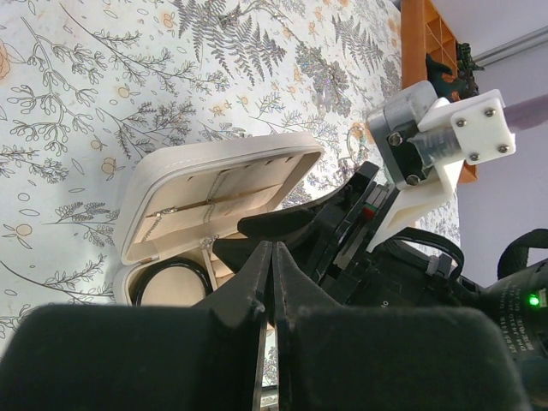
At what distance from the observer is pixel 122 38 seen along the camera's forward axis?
289 mm

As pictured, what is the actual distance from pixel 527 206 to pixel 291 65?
2.152 ft

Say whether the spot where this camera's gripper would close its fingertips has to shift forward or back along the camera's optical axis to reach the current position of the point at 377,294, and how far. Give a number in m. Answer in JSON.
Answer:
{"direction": "forward", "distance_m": 0.034}

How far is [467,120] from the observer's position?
0.383 feet

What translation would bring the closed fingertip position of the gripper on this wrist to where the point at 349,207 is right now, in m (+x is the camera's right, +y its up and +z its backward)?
(0.043, 0.020, -0.029)

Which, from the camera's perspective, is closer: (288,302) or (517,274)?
(288,302)

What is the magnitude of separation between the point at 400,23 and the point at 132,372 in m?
0.836

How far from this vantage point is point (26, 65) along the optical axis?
239 millimetres

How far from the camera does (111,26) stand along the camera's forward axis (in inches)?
11.19

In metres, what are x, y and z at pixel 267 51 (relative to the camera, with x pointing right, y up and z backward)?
(-0.010, 0.197, -0.412)

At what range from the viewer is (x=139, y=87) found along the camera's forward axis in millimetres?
294

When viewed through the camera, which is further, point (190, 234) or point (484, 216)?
point (484, 216)

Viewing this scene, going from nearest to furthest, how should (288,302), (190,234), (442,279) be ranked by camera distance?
(288,302)
(442,279)
(190,234)

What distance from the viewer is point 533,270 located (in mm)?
134

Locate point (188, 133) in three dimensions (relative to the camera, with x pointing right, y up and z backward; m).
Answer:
(-0.084, 0.075, -0.322)

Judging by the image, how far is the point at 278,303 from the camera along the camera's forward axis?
0.083 m

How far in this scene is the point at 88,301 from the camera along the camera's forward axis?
0.245 m

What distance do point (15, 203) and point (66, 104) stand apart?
0.272ft

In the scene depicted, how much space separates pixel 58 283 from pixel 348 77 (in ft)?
1.586

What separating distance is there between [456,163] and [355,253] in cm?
5.9

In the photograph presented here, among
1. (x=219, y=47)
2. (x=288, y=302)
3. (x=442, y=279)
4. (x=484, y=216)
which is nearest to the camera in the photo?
(x=288, y=302)

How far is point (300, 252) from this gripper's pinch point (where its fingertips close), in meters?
0.046

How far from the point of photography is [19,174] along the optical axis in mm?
227

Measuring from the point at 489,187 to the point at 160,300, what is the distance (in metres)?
0.827

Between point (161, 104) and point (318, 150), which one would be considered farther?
point (161, 104)

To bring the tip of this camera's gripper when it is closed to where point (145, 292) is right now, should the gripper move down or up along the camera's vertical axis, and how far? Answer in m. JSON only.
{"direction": "down", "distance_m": 0.048}

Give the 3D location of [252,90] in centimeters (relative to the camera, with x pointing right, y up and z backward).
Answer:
(-2.7, 13.9, -38.6)
